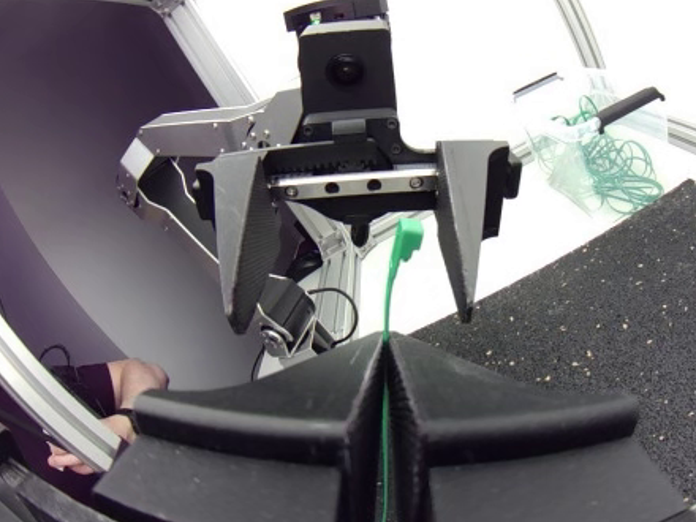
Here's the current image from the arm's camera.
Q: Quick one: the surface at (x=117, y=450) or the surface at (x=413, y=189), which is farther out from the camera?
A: the surface at (x=117, y=450)
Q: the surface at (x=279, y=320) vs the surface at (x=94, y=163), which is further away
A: the surface at (x=94, y=163)
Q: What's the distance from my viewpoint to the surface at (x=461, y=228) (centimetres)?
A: 12.6 centimeters
